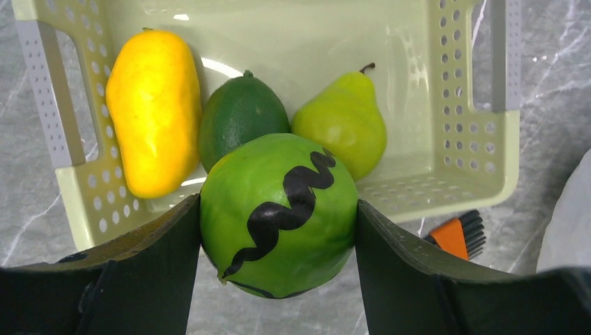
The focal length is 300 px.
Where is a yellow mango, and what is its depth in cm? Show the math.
Location: (152, 84)
Opposite edges: (138, 33), (176, 188)
Size in the image = √((176 - 138)² + (188 - 33)²) = 160 px
Actual size ≈ 11.0 cm
Distance from the camera = focal length · actual size / size in the image = 300 · 11.0 / 160 = 20.6 cm
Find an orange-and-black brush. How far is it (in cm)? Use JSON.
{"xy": [458, 236], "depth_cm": 29.8}
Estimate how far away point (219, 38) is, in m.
0.246
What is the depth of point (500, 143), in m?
0.211
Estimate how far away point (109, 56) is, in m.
0.222
